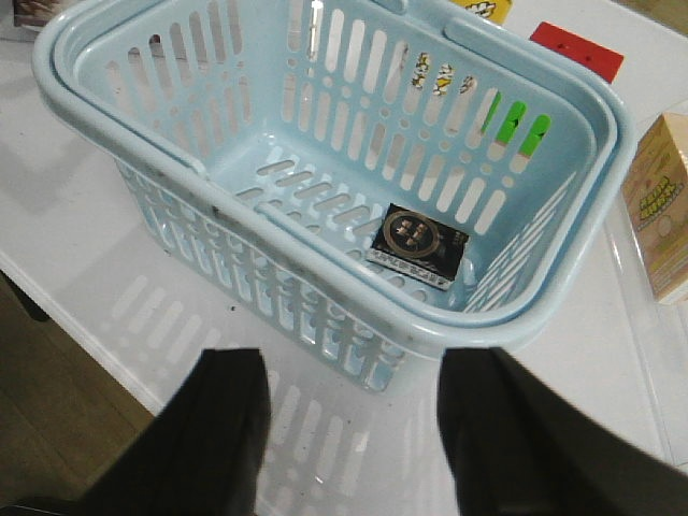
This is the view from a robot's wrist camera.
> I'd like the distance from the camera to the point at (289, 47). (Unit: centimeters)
Approx. 44.8 centimeters.
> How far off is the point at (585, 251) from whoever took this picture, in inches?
Approx. 10.2 inches.
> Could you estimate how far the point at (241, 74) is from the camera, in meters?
Approx. 0.449 meters.
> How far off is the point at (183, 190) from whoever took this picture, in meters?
Approx. 0.258 meters.
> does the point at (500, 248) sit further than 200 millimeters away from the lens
Yes.
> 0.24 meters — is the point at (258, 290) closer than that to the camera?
No.
